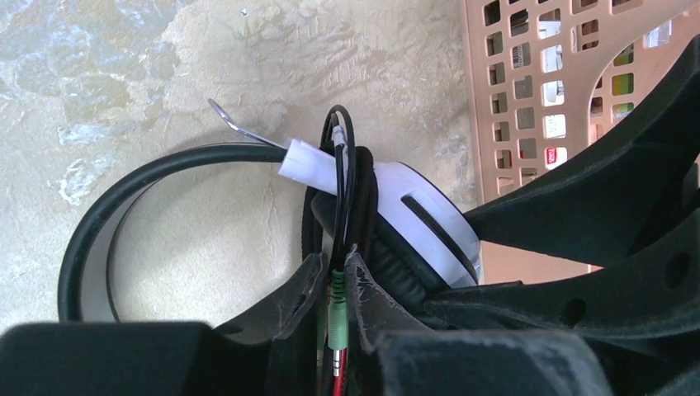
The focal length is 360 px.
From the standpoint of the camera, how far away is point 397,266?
0.509 ft

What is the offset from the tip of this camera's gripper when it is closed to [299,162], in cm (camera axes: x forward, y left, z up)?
(0.8, 1.7, 4.2)

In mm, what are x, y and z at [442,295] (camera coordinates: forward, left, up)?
(153, -37, -41)

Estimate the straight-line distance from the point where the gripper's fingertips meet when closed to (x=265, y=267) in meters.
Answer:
0.085

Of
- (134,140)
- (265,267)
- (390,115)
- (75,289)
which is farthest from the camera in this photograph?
(390,115)

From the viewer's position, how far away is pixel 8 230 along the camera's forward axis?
0.161m

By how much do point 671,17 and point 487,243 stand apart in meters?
0.182

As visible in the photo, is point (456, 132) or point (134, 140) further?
point (456, 132)

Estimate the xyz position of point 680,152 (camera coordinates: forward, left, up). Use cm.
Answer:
(10.9, -10.1, 1.5)

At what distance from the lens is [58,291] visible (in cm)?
15.8

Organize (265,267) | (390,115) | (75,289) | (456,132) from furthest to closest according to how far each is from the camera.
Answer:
(456,132) → (390,115) → (265,267) → (75,289)

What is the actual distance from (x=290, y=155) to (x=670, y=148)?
0.135m

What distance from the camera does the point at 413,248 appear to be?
0.154m

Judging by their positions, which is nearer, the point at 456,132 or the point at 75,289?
the point at 75,289

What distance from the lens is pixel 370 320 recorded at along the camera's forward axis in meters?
0.078

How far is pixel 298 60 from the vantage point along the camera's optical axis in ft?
0.703

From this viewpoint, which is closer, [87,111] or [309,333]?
[309,333]

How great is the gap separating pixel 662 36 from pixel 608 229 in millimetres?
181

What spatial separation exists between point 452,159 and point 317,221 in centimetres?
14.1

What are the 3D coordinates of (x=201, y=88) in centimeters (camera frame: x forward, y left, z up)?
(19.2, 8.4, 6.1)

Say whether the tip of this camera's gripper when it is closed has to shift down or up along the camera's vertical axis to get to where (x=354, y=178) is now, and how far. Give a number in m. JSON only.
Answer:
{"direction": "up", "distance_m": 0.035}

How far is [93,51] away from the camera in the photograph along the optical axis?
0.168 metres

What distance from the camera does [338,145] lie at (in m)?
0.164

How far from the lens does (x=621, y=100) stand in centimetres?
25.7

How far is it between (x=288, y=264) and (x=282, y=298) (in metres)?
0.134

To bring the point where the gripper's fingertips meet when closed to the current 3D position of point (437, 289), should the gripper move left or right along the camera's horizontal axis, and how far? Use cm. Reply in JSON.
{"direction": "right", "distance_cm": 4.4}

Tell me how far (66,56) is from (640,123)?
236 millimetres
